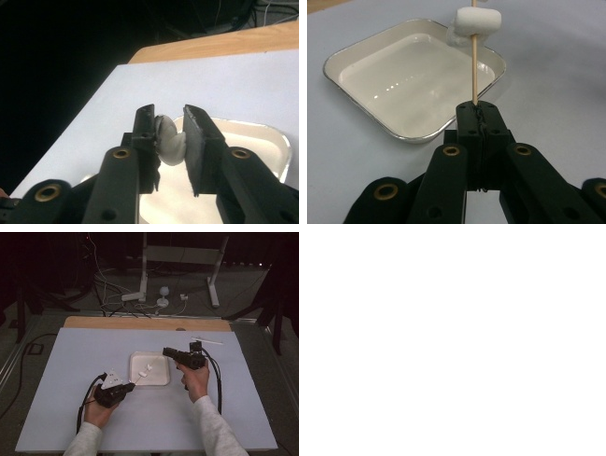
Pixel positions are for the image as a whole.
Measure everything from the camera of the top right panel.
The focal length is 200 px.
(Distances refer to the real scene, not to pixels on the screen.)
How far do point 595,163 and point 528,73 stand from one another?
12.0 centimetres

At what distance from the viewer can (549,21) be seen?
33.2cm

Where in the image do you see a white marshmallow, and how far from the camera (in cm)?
(477, 21), 11.2 cm

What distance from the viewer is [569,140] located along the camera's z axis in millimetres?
188

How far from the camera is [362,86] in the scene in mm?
208

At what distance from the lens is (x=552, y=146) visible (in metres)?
0.182

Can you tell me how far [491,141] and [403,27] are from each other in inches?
9.15

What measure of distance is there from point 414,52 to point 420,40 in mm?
27

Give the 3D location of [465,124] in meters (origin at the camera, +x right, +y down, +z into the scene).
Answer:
(0.004, 0.005, 0.087)

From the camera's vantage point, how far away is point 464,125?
0.284 feet

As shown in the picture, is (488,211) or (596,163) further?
(596,163)

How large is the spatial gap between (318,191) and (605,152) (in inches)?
9.41

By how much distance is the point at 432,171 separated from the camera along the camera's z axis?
63 millimetres

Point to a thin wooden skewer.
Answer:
(474, 70)

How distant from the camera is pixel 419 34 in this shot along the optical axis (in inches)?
10.69

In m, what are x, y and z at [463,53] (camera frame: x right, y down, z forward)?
(0.009, -0.073, 0.254)

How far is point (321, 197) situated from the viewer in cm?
14.2

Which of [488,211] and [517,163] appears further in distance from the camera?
[488,211]
